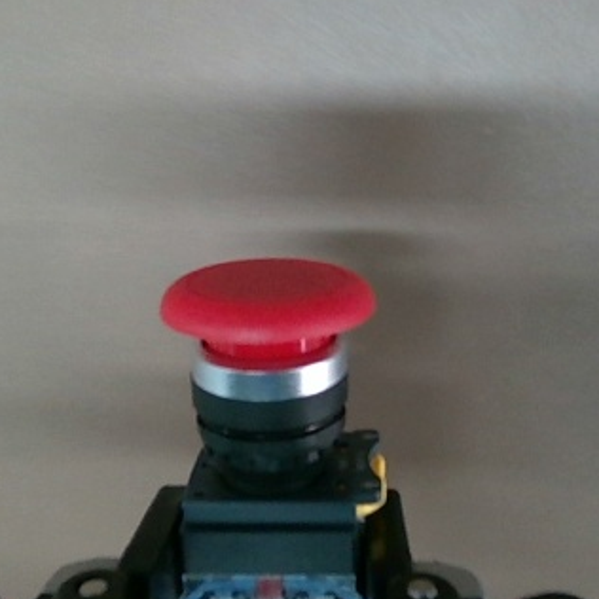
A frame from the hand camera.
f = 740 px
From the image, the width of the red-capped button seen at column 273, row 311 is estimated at 3.8 centimeters.
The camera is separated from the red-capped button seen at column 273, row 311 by 12.5 centimeters.
